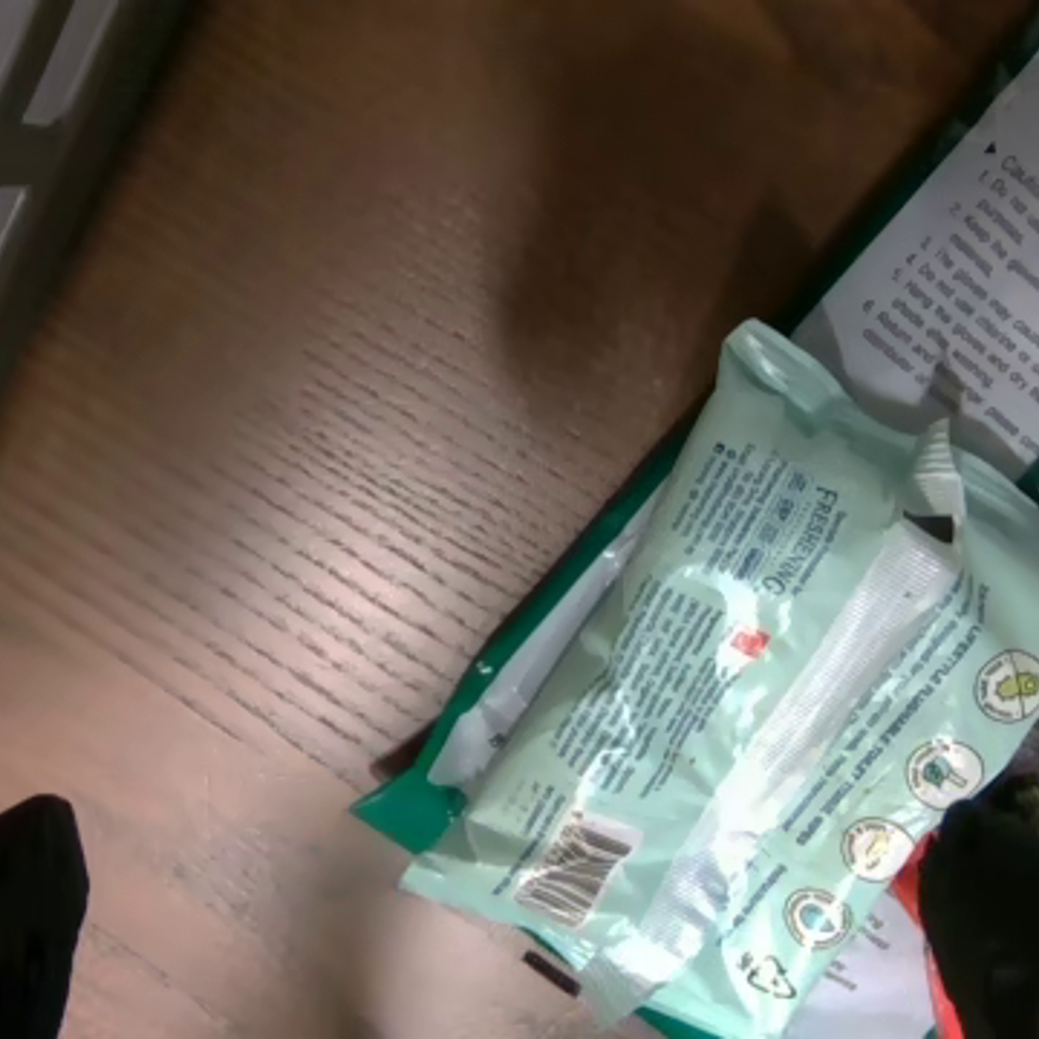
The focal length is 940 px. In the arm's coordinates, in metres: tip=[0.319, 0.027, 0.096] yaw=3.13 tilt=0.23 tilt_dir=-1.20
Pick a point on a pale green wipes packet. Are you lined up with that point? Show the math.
Pale green wipes packet: at (792, 694)
Going straight down, the gripper lands at: (536, 556)
Gap right in the image ≈ 0.047 m
Gap up in the image ≈ -0.013 m
Image right, in the arm's axes = (cos(yaw), sin(yaw)) = (cos(3.13), sin(3.13)) = (-1.000, 0.012)
Image up, in the arm's axes = (-sin(yaw), cos(yaw)) = (-0.012, -1.000)
Move = gap right * image right + gap up * image up = 0.047 * (-1.000, 0.012) + (-0.013) * (-0.012, -1.000) = (-0.047, 0.014) m
Goal = tip + move = (0.319, 0.027) + (-0.047, 0.014) = (0.272, 0.041) m
Length of the move = sqrt((-0.047)^2 + 0.014^2) = 0.049 m
Lined up (within 0.02 m)? 0.049 >= 0.02, so no
